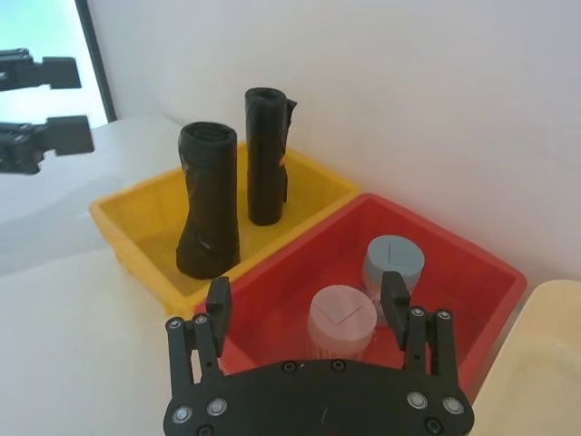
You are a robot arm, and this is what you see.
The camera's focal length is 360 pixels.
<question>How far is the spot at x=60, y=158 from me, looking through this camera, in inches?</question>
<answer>21.4 in</answer>
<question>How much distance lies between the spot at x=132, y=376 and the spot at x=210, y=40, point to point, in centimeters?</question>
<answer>44.8 cm</answer>
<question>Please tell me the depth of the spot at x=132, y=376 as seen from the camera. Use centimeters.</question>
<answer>30.3 cm</answer>
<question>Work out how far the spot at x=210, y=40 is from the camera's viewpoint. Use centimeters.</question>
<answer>51.5 cm</answer>
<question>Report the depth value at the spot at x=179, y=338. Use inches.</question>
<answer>5.5 in</answer>
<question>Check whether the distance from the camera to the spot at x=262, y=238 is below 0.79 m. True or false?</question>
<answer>true</answer>
